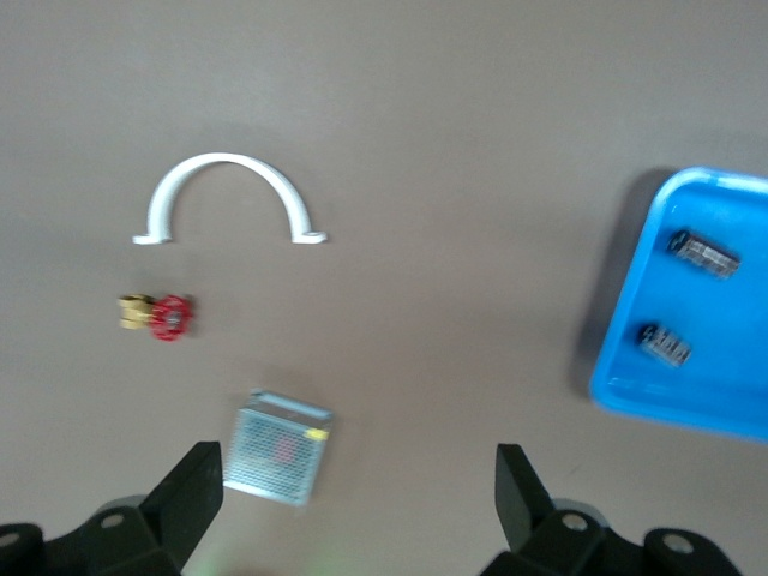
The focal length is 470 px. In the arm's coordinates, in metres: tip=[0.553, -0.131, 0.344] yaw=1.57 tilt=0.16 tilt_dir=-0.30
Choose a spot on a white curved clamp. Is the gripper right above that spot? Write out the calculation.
White curved clamp: pixel (161, 207)
Going straight down, the gripper lands at: (393, 271)
Error right in the picture ≈ -0.241 m
Error up in the picture ≈ 0.075 m
Picture right, in the arm's axes = (cos(yaw), sin(yaw)) = (cos(1.57), sin(1.57)) = (0.001, 1.000)
Picture up, in the arm's axes = (-sin(yaw), cos(yaw)) = (-1.000, 0.001)
Move = error right · picture right + error up · picture up = -0.241 · (0.001, 1.000) + 0.075 · (-1.000, 0.001) = (-0.075, -0.241) m
Goal = tip + move = (0.553, -0.131) + (-0.075, -0.241) = (0.478, -0.372) m
Distance to move = √((-0.075)² + (-0.241)²) = 0.252 m
Lined up (within 0.02 m)? 0.252 ≥ 0.02, so no
